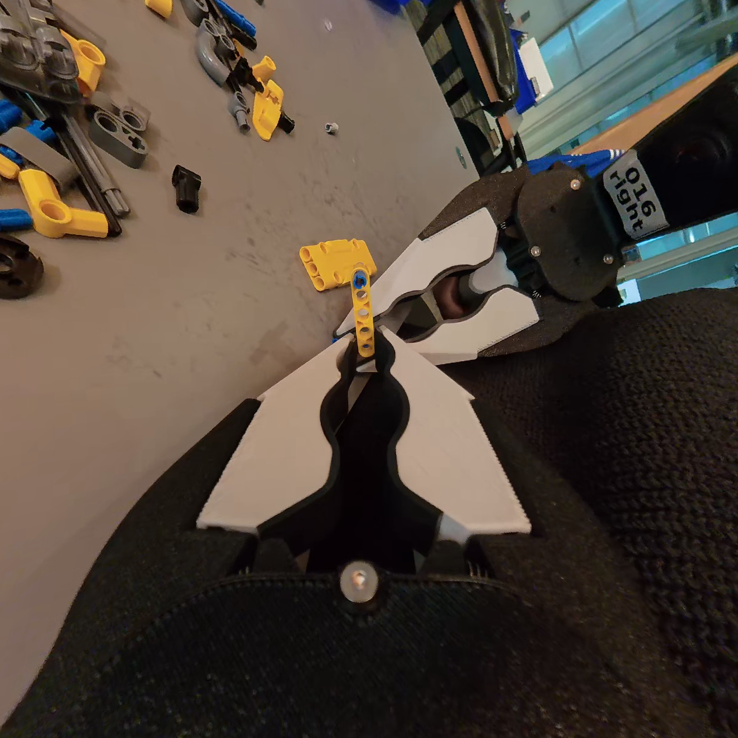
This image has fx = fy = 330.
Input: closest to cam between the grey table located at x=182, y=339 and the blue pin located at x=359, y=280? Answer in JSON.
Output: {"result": "grey table"}
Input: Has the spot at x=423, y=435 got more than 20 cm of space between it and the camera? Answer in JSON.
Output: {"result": false}
